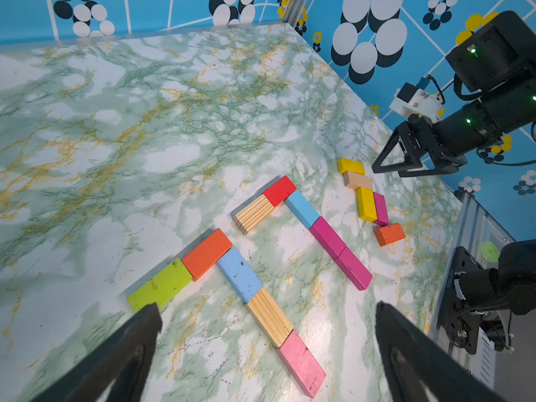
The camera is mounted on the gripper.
lateral correction for the green block at x=158, y=285:
Left
the green block at x=158, y=285 depth from viewpoint:
24.5 cm
